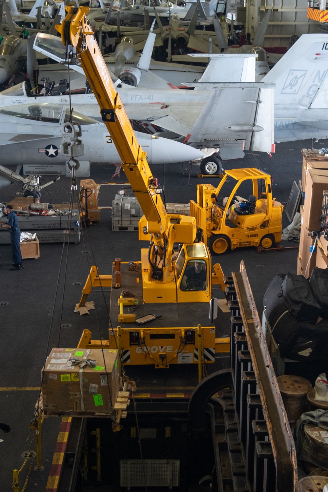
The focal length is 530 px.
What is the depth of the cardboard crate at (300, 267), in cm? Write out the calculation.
Opposite edges: (298, 256), (298, 274)
True size ≈ 36.9 cm
Apparent size = 274 - 256 = 18 px
Depth = focal length × true size / apparent size = 530 × 36.9 / 18 = 1086.5 cm
